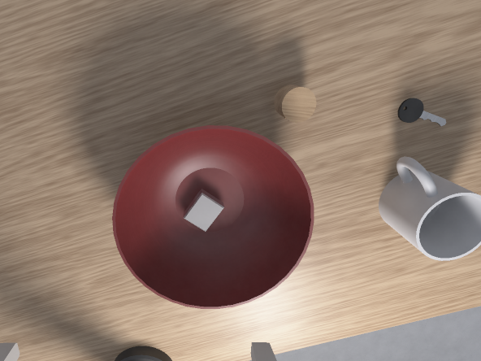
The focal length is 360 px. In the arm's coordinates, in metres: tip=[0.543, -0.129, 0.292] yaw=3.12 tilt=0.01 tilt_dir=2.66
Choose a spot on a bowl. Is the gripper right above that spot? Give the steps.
Bowl: at (236, 237)
Spot straight below the gripper: (172, 152)
Offset right in the image ≈ 0.072 m
Offset up in the image ≈ -0.106 m
Image right, in the arm's axes = (cos(yaw), sin(yaw)) = (cos(3.12), sin(3.12)) = (-1.000, 0.022)
Image up, in the arm's axes = (-sin(yaw), cos(yaw)) = (-0.022, -1.000)
Move = offset right · image right + offset up · image up = 0.072 · (-1.000, 0.022) + (-0.106) · (-0.022, -1.000) = (-0.070, 0.108) m
Target = tip + move = (0.543, -0.129) + (-0.070, 0.108) = (0.473, -0.021) m
Length of the move = √((-0.070)² + 0.108²) = 0.129 m
Lined up (within 0.02 m)? 0.129 ≥ 0.02, so no
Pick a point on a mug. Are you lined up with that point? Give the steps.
Mug: at (444, 223)
Spot straight below the gripper: (172, 152)
Offset right in the image ≈ 0.302 m
Offset up in the image ≈ -0.083 m
Image right, in the arm's axes = (cos(yaw), sin(yaw)) = (cos(3.12), sin(3.12)) = (-1.000, 0.022)
Image up, in the arm's axes = (-sin(yaw), cos(yaw)) = (-0.022, -1.000)
Move = offset right · image right + offset up · image up = 0.302 · (-1.000, 0.022) + (-0.083) · (-0.022, -1.000) = (-0.300, 0.090) m
Target = tip + move = (0.543, -0.129) + (-0.300, 0.090) = (0.243, -0.039) m
Length of the move = √((-0.300)² + 0.090²) = 0.313 m
Lined up (within 0.02 m)? 0.313 ≥ 0.02, so no
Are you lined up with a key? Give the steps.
Key: at (417, 112)
Spot straight below the gripper: (172, 152)
Offset right in the image ≈ 0.256 m
Offset up in the image ≈ 0.036 m
Image right, in the arm's axes = (cos(yaw), sin(yaw)) = (cos(3.12), sin(3.12)) = (-1.000, 0.022)
Image up, in the arm's axes = (-sin(yaw), cos(yaw)) = (-0.022, -1.000)
Move = offset right · image right + offset up · image up = 0.256 · (-1.000, 0.022) + 0.036 · (-0.022, -1.000) = (-0.257, -0.030) m
Target = tip + move = (0.543, -0.129) + (-0.257, -0.030) = (0.286, -0.159) m
Length of the move = √((-0.257)² + (-0.030)²) = 0.259 m
Lined up (within 0.02 m)? 0.259 ≥ 0.02, so no
